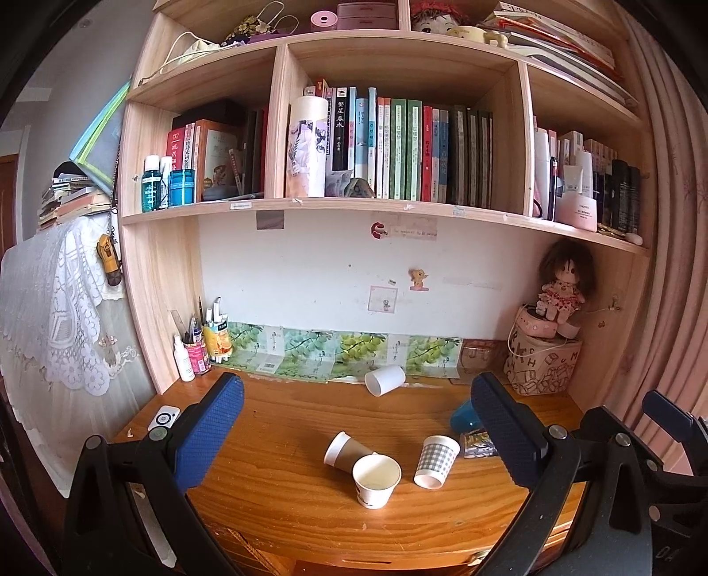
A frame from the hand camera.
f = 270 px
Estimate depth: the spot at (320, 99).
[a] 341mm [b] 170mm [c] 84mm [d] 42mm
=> [a] 341mm
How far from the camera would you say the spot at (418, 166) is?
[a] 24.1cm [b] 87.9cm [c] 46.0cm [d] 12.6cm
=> [c] 46.0cm
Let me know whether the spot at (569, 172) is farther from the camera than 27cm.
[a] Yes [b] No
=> [a] Yes
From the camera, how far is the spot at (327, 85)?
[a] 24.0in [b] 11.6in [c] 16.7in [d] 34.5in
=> [c] 16.7in
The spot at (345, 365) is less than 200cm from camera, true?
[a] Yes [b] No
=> [a] Yes
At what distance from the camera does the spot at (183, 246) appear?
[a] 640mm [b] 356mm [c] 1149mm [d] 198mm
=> [a] 640mm
